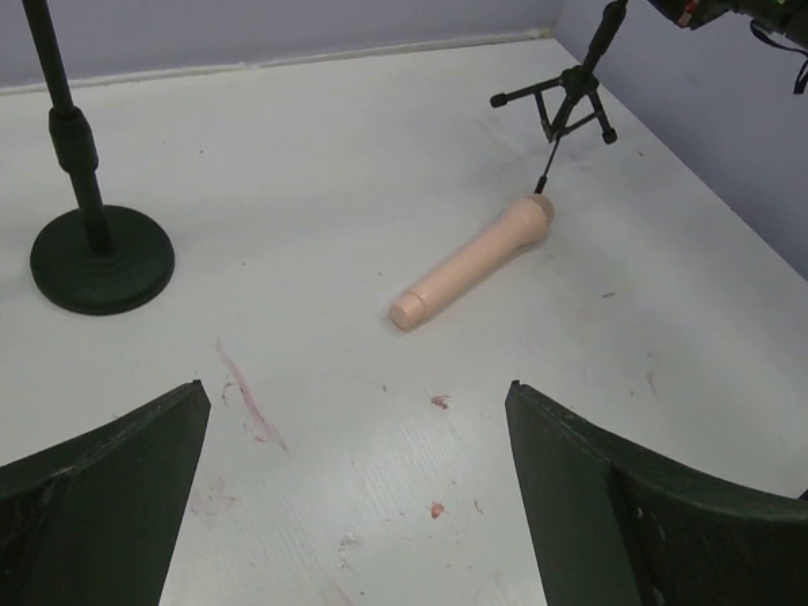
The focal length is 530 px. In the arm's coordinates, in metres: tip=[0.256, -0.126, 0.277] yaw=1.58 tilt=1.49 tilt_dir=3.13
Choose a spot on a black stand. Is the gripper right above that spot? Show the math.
Black stand: pixel (108, 271)
Spot straight below the gripper: (280, 573)
Error right in the picture ≈ -0.163 m
Error up in the picture ≈ 0.217 m
Picture right, in the arm's axes = (cos(yaw), sin(yaw)) = (cos(1.58), sin(1.58)) = (-0.009, 1.000)
Picture up, in the arm's axes = (-sin(yaw), cos(yaw)) = (-1.000, -0.009)
Move = error right × picture right + error up × picture up = -0.163 × (-0.009, 1.000) + 0.217 × (-1.000, -0.009) = (-0.216, -0.165) m
Goal = tip + move = (0.256, -0.126) + (-0.216, -0.165) = (0.040, -0.291) m
Length of the move = √((-0.216)² + (-0.165)²) = 0.272 m
Lined up (within 0.02 m)? 0.272 ≥ 0.02, so no
